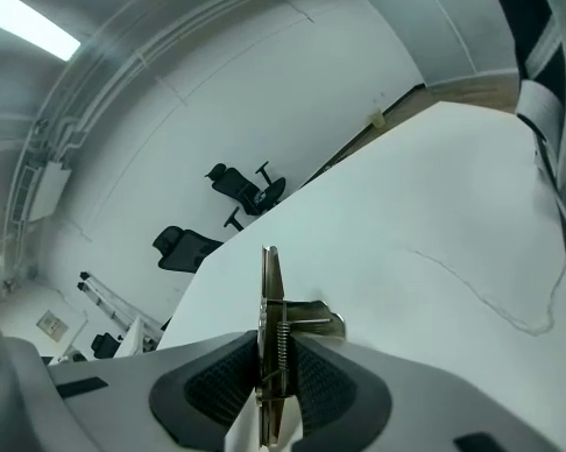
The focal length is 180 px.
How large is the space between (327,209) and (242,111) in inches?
97.00

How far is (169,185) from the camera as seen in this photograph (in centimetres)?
213.0

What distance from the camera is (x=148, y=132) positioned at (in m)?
1.857

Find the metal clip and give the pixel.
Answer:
[269,290]

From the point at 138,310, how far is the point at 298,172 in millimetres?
3664

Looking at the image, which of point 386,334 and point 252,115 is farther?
point 252,115

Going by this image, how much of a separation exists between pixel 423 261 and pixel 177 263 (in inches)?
63.69

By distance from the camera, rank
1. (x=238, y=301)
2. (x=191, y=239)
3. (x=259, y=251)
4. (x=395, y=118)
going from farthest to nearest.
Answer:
(x=395, y=118) → (x=191, y=239) → (x=259, y=251) → (x=238, y=301)

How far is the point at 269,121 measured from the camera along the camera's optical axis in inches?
90.50

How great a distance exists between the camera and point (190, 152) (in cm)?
210.7

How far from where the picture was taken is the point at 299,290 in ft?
0.761

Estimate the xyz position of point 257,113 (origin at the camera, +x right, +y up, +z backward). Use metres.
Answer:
(-0.327, 1.553, -2.224)

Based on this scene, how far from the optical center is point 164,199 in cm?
215.5

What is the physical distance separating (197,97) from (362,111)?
2550 millimetres

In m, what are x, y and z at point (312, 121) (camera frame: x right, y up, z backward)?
(0.449, 1.562, -2.458)

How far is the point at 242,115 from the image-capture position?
7.153 feet

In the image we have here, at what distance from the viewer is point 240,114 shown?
7.106 feet

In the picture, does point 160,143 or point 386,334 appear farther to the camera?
point 160,143
